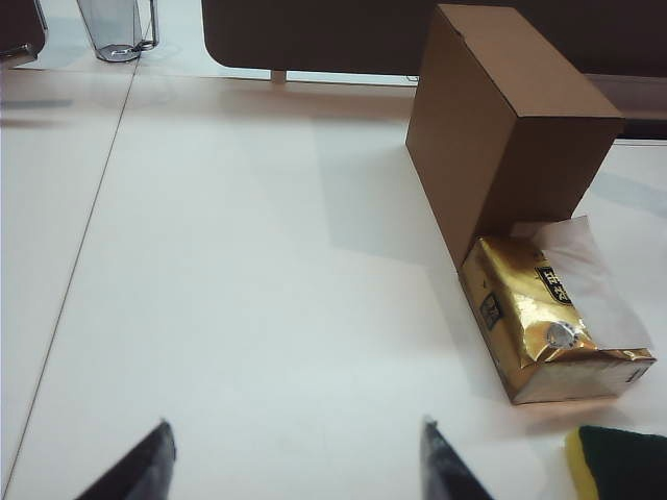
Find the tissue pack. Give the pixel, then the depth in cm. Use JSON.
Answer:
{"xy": [542, 324], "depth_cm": 36.1}

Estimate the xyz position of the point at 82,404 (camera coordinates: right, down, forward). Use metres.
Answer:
(-0.185, 0.109, 0.339)

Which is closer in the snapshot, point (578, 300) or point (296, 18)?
point (578, 300)

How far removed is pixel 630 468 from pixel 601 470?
0.063 ft

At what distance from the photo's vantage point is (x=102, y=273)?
1.391 feet

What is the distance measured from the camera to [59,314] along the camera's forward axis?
1.277 ft

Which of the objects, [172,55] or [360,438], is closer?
[360,438]

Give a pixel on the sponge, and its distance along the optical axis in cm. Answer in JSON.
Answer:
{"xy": [625, 463], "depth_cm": 32.3}

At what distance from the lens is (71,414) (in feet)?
1.092

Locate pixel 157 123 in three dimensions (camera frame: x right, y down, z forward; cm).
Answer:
(-23.5, -16.3, 60.5)

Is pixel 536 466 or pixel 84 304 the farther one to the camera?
pixel 84 304

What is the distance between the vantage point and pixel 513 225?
0.433 metres

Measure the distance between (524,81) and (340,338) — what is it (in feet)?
0.869

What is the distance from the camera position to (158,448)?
0.288ft

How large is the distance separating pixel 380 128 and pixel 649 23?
45.6cm

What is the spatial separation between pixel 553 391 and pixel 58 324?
0.396m

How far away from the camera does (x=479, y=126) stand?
16.37 inches

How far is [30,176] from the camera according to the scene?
19.90 inches

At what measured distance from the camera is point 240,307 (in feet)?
1.361

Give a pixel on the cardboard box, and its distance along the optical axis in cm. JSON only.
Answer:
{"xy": [500, 116], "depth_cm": 37.9}
